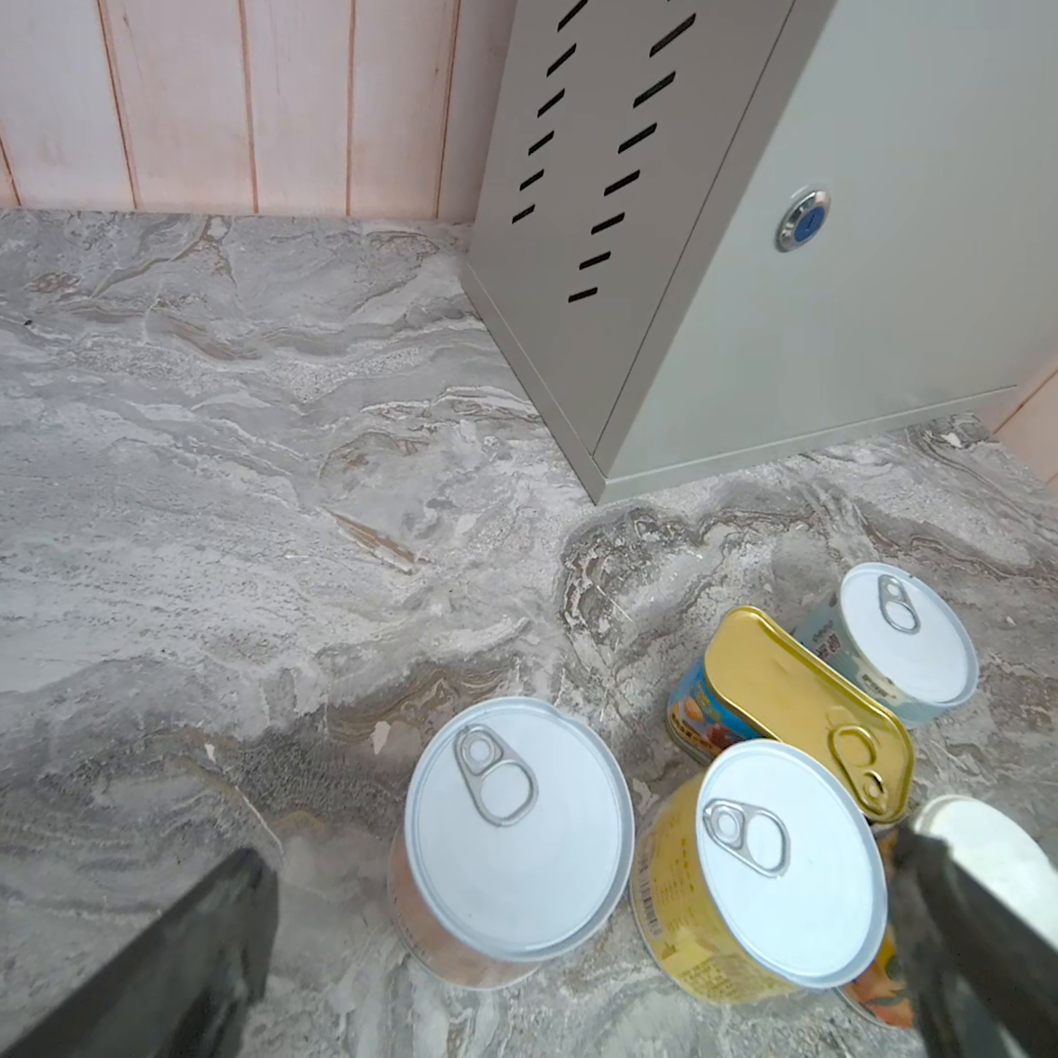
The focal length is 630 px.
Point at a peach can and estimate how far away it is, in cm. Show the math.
Position in the image: (514, 831)
Opposite edges: (411, 874), (626, 785)
Size in pixels = sqrt((626 - 411)**2 + (874 - 785)**2) = 233 px
Actual size ~ 7.4 cm
Distance = focal length * actual size / size in pixels = 630 * 7.4 / 233 = 20.0 cm
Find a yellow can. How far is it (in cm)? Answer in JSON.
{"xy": [775, 869], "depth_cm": 21.9}
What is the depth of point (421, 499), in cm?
34.3
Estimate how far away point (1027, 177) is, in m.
0.350
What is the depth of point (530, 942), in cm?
18.3
